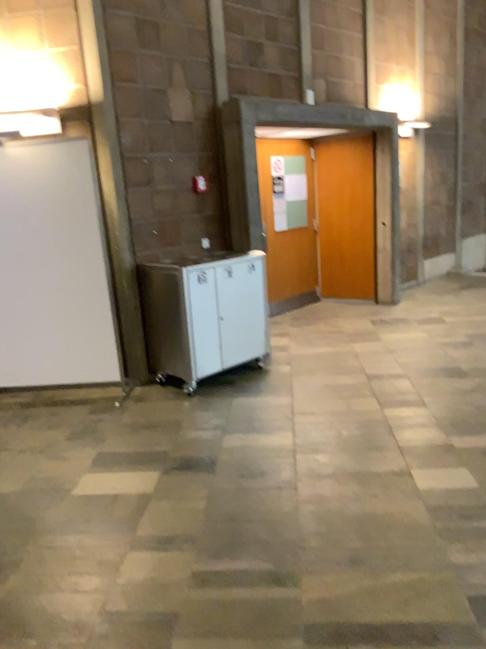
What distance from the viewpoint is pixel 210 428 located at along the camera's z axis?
357 cm

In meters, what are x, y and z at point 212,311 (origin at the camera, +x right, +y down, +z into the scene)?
(-0.24, -0.08, 4.18)

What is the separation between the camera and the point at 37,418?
394 cm

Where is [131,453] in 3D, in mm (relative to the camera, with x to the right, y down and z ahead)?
(-689, 804, 3291)

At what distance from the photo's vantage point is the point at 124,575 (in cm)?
222

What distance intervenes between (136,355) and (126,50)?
2.36 meters

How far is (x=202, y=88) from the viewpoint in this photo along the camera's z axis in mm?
4617

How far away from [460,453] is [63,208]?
3110mm

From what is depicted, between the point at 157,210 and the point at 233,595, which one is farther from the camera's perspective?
the point at 157,210

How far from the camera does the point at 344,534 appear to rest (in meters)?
2.38

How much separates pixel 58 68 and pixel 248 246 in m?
2.07

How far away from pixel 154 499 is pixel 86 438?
985 millimetres

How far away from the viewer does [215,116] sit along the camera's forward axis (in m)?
4.72

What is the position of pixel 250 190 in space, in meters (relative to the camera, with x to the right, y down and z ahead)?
(0.06, -1.19, 4.81)

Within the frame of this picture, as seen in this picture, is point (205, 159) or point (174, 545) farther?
point (205, 159)

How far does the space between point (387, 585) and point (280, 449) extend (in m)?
1.23

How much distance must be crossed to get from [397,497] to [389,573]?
1.81 feet

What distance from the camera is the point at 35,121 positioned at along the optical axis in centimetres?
383

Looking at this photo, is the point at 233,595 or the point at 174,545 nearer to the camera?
the point at 233,595

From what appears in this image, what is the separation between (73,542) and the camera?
2461mm

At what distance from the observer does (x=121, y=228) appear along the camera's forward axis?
13.7 feet

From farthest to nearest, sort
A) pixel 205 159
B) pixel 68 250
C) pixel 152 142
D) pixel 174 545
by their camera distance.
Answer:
pixel 205 159, pixel 152 142, pixel 68 250, pixel 174 545

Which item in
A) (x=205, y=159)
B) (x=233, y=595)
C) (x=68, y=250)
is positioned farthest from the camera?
(x=205, y=159)
